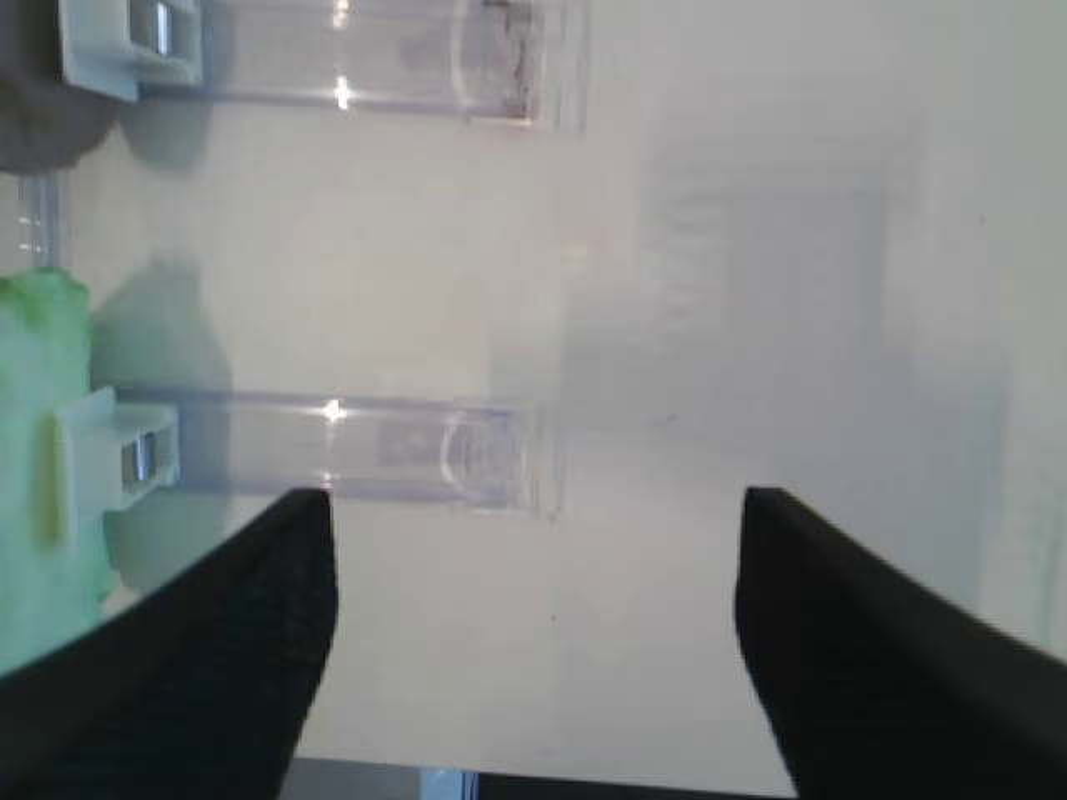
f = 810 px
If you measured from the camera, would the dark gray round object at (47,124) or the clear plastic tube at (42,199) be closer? dark gray round object
